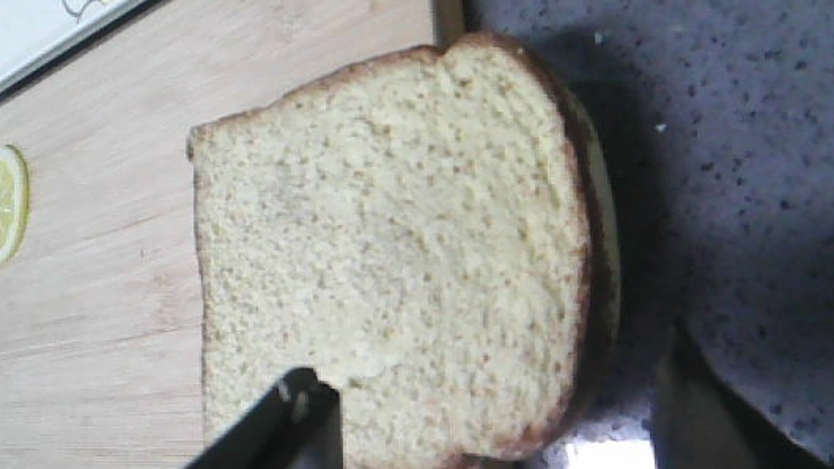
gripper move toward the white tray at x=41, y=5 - 236 mm left, 25 mm up, 327 mm forward
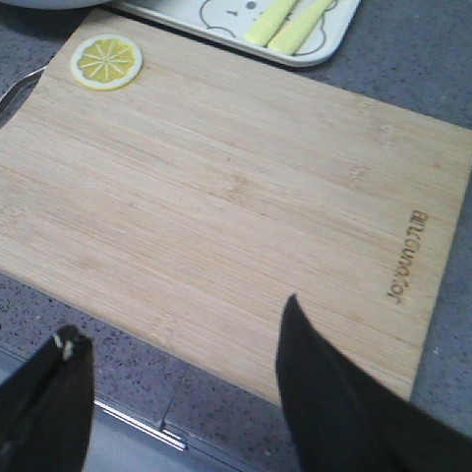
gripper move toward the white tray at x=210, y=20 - 29 mm right, 89 mm up, 377 mm forward
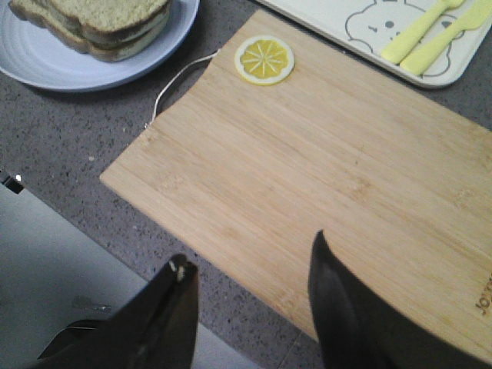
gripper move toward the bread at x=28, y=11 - 226 mm left, 91 mm up, 325 mm forward
